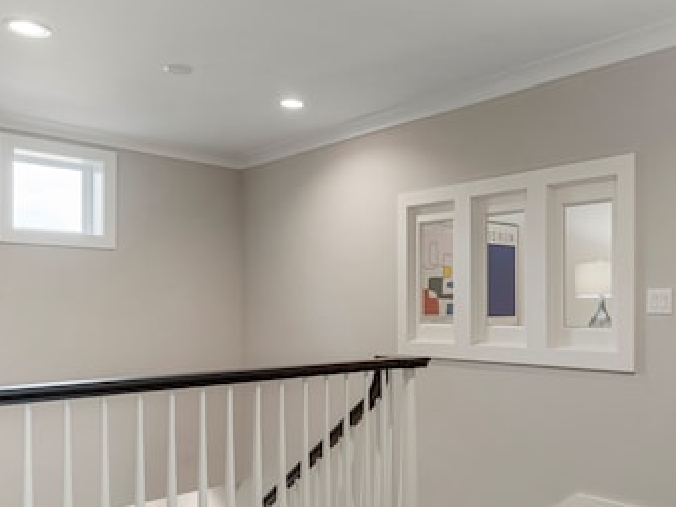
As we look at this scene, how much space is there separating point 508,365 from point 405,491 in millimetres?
1172

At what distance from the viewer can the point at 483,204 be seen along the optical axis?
12.5 ft

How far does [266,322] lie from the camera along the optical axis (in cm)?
559

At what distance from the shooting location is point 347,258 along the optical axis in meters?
4.78

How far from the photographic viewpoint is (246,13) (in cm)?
308

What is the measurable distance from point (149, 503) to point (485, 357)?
3.31 meters

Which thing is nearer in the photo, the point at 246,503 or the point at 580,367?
the point at 580,367

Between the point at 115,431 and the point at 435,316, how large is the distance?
2552mm

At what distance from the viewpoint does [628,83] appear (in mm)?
3043

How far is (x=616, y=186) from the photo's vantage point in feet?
10.0

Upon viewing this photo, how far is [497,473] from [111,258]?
11.0ft

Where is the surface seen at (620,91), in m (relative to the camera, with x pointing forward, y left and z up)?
(3.07, -1.40, 0.80)

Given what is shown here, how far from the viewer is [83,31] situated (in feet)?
11.1

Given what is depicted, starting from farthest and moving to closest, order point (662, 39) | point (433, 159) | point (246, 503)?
point (246, 503), point (433, 159), point (662, 39)

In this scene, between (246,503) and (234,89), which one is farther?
(246,503)

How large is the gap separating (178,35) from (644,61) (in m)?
2.25

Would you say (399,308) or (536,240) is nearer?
(536,240)

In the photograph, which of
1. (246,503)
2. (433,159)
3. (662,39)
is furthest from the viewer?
(246,503)

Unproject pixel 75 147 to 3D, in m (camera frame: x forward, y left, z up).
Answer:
(5.15, 1.85, 0.74)

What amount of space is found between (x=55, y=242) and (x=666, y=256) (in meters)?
4.14

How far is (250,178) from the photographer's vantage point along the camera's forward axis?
5892 millimetres

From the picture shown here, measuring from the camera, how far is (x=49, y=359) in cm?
491

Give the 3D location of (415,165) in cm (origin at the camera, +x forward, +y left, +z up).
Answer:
(422, -52, 56)
